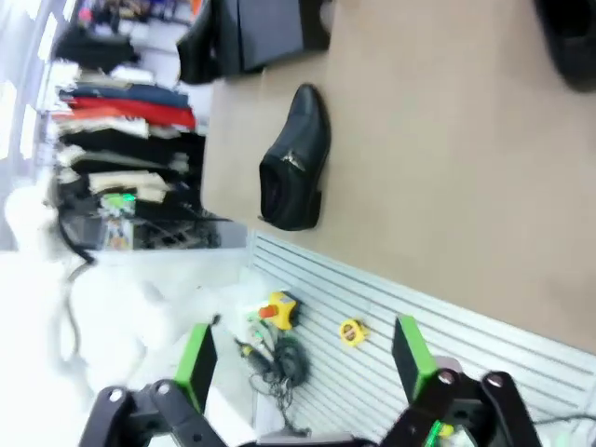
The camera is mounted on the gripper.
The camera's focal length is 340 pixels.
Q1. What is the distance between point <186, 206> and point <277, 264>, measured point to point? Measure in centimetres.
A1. 215.5

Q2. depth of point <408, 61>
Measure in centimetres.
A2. 44.5

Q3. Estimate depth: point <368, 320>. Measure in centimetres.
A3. 69.9

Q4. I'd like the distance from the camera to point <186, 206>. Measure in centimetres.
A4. 288.6

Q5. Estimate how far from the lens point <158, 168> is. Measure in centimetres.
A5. 178.6

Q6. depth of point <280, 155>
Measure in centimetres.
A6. 56.2

